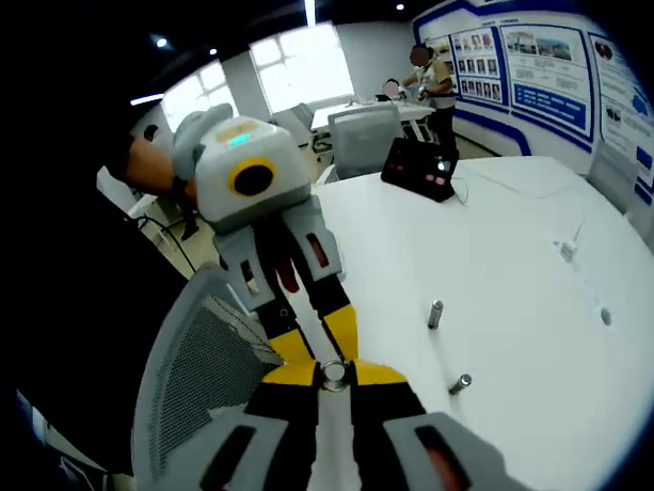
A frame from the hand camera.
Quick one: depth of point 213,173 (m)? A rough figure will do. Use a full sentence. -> From the lens, point 213,173 is about 0.10 m away.
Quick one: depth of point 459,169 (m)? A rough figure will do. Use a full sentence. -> From the lens, point 459,169 is about 0.62 m away.
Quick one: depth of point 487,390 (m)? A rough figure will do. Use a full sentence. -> From the lens, point 487,390 is about 0.19 m away.
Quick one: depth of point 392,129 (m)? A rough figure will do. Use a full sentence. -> From the lens, point 392,129 is about 1.20 m away.
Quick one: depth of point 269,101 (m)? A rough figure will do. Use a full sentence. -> From the lens, point 269,101 is about 3.59 m away.
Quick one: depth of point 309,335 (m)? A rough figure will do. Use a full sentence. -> From the lens, point 309,335 is about 0.33 m away.
